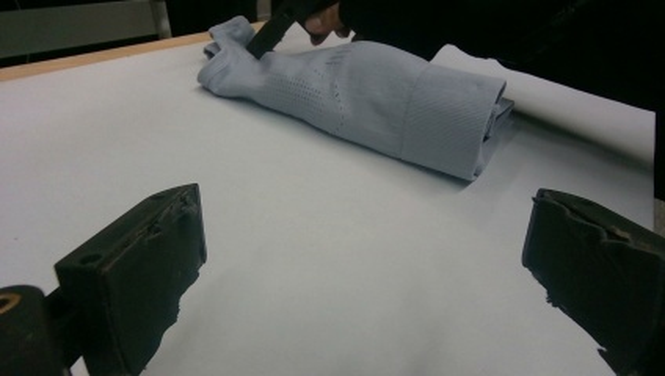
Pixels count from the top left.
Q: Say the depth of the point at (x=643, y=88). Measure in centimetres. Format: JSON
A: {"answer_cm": 27.5}
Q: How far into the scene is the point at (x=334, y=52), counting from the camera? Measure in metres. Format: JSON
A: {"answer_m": 0.284}
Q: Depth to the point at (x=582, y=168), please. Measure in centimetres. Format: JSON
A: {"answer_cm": 27.9}
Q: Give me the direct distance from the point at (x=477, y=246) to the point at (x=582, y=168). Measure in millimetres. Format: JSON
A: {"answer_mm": 152}
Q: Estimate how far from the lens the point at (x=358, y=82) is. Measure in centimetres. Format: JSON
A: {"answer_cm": 26.5}
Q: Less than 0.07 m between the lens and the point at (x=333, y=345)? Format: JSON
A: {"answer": false}
